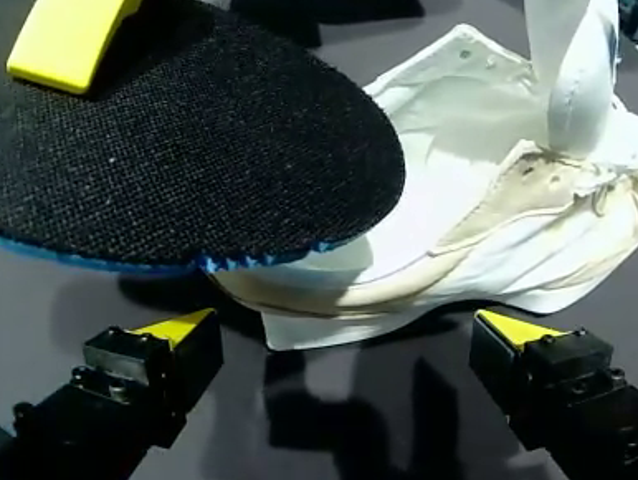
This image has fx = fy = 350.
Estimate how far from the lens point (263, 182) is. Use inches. 2.8 inches.
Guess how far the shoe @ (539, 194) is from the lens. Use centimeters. 9.6 centimeters.
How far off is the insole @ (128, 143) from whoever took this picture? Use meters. 0.058 meters.
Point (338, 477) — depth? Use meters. 0.156 meters.
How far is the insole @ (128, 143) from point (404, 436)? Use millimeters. 176 millimeters.
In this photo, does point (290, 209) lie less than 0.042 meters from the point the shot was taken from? No.
